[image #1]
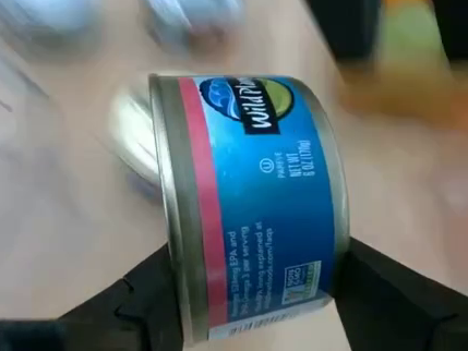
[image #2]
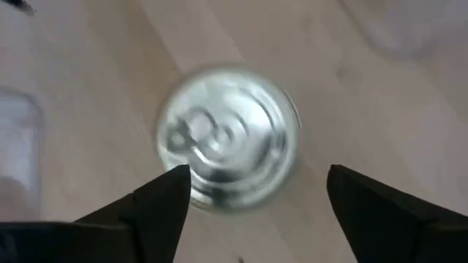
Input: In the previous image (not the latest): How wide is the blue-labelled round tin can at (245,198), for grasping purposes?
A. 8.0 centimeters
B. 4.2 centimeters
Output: B. 4.2 centimeters
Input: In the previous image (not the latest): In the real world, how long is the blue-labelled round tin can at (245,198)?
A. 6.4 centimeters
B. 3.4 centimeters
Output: A. 6.4 centimeters
